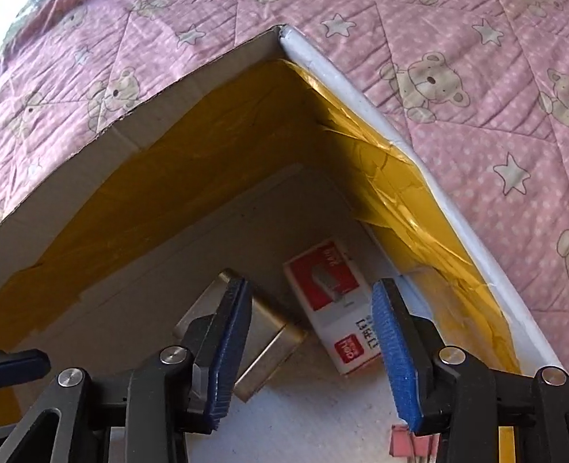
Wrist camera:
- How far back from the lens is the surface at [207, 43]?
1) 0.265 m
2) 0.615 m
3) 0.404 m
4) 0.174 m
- 1
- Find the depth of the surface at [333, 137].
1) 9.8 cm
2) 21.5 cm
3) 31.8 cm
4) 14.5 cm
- 4
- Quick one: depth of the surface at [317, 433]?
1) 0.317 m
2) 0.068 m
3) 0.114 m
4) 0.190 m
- 4
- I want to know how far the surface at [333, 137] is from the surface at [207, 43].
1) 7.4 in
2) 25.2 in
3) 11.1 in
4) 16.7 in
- 1
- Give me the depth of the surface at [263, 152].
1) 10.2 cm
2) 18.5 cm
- 2
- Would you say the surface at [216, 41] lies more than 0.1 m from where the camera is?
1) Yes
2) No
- 1
